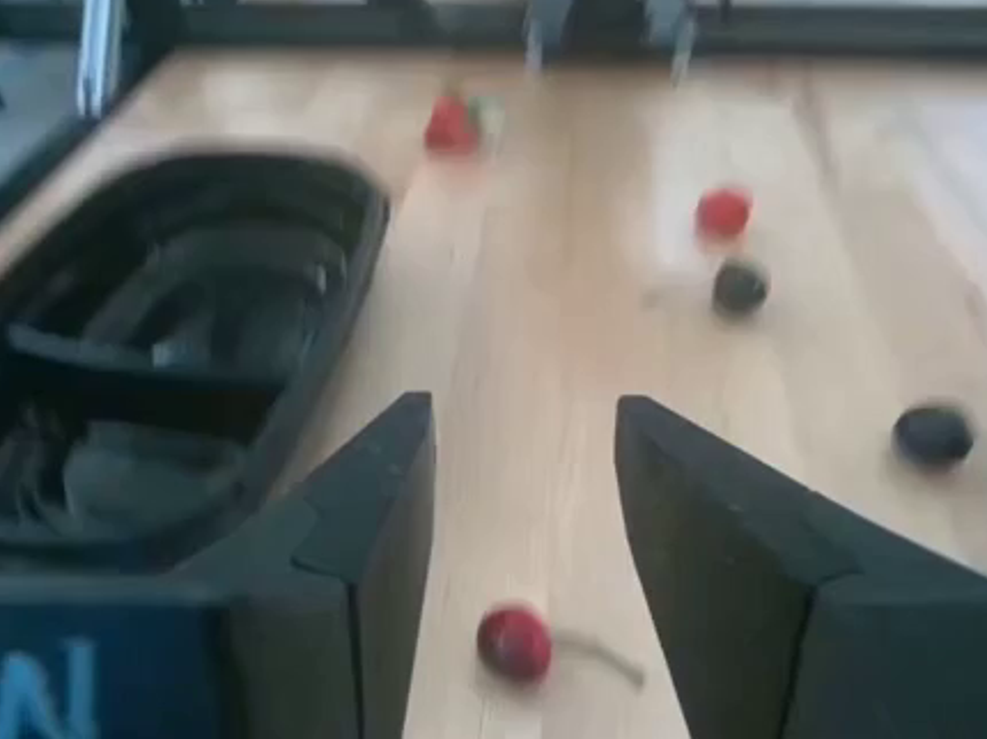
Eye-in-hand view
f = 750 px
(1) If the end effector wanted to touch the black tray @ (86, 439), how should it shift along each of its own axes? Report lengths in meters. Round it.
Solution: 0.16 to the left, then 0.10 down, then 0.17 forward
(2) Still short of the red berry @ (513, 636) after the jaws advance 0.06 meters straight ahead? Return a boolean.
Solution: True
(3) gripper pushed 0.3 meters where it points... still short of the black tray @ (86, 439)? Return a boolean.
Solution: False
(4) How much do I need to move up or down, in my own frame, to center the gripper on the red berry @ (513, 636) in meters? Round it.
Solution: 0.11 down
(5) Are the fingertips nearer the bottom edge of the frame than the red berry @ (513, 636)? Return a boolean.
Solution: False
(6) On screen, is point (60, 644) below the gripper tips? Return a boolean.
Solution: True
